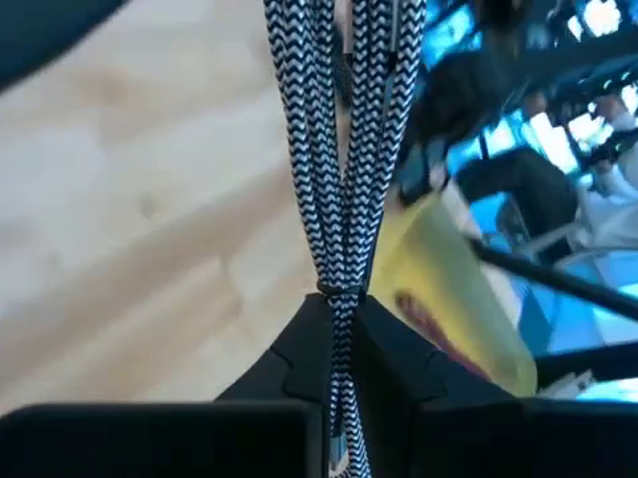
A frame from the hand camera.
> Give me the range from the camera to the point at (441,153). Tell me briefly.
Roughly 53.5 centimeters.
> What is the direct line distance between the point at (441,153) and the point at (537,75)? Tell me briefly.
Close to 12.8 centimeters.
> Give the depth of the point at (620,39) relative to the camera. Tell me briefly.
Estimated at 49.8 centimeters.
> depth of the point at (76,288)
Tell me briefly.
Approximately 24.9 centimeters.
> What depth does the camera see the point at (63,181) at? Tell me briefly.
26.5 centimeters from the camera.
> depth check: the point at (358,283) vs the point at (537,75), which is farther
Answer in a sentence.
It would be the point at (537,75).
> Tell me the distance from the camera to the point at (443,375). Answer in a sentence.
It's roughly 6.6 centimeters from the lens.
